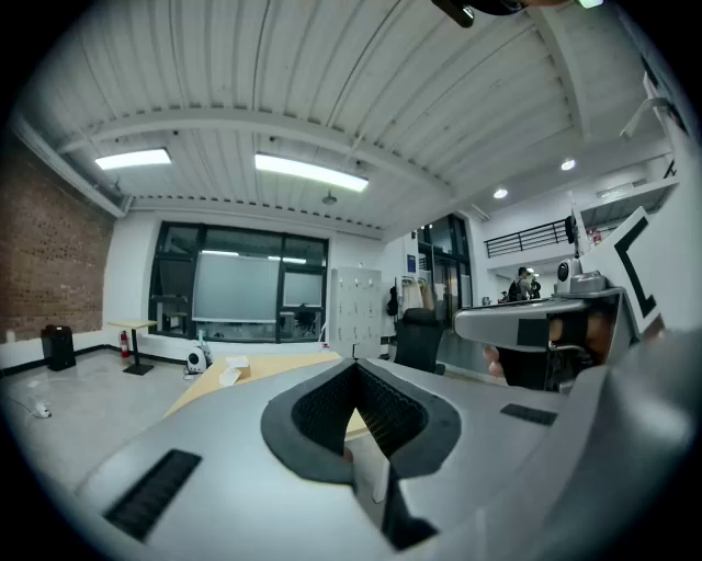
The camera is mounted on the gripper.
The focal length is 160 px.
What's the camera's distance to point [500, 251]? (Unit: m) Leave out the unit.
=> 5.37
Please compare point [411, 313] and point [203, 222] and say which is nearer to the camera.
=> point [411, 313]
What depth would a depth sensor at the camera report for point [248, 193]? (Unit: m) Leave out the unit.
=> 2.24
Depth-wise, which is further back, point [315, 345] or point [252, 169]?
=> point [315, 345]
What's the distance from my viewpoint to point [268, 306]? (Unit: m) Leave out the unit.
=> 2.89
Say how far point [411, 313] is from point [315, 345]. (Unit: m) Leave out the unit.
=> 2.11
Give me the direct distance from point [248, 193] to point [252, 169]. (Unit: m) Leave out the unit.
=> 0.63
